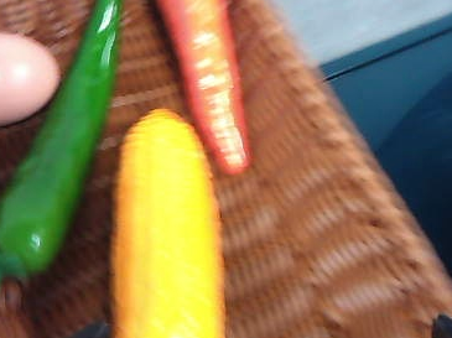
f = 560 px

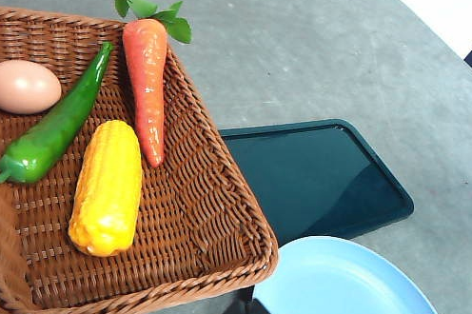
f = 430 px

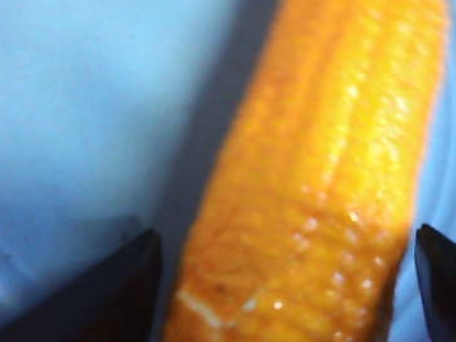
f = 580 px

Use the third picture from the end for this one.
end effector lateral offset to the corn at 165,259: 5 centimetres left
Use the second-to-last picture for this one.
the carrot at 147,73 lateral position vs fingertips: 9 centimetres left
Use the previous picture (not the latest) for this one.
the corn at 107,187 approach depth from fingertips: 19 centimetres
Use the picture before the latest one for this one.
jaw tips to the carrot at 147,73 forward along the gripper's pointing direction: 31 centimetres
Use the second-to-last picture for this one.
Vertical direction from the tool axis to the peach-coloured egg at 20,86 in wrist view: up
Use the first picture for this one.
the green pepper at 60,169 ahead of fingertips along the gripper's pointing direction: 14 centimetres
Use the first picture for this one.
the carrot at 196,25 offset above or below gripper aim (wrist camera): 5 centimetres up
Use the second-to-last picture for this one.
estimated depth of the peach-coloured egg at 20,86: 35 centimetres
